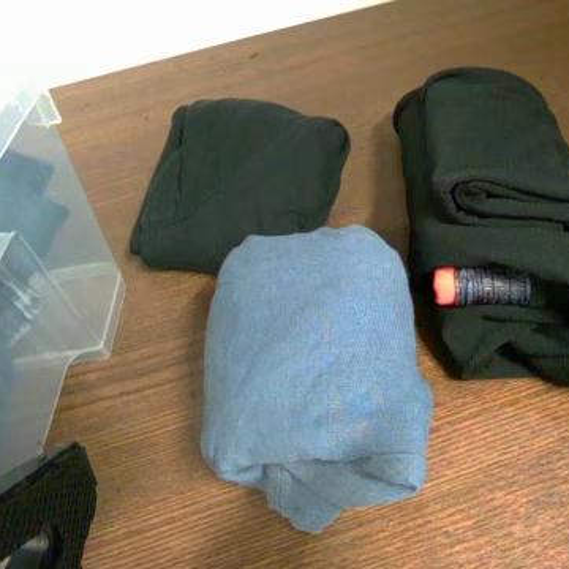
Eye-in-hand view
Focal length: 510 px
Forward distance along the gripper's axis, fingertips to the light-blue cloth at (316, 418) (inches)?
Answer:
2.9 in
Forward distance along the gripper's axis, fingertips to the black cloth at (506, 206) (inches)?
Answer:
7.1 in
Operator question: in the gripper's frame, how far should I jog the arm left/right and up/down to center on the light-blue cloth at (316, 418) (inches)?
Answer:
left 0.3 in / down 1.9 in
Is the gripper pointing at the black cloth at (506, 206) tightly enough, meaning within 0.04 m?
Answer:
no
